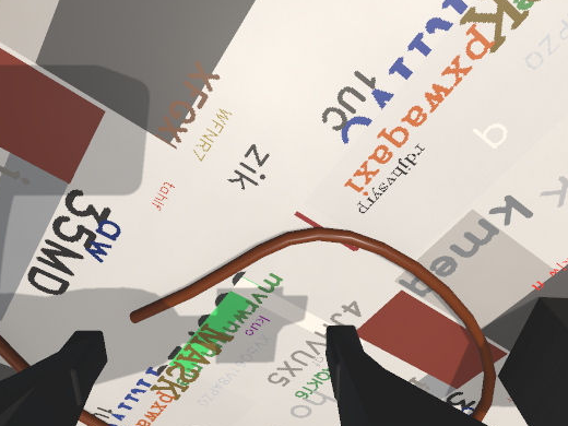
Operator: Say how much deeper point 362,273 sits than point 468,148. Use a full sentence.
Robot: Compared with point 468,148, point 362,273 is farther from the lens by 0.025 m.
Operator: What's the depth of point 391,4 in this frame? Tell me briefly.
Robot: The z-distance from the camera to point 391,4 is 0.105 m.
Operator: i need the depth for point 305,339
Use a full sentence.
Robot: From where the picture was taken, point 305,339 is about 0.171 m away.
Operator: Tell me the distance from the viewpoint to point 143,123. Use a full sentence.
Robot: From the look of it, point 143,123 is 0.119 m from the camera.
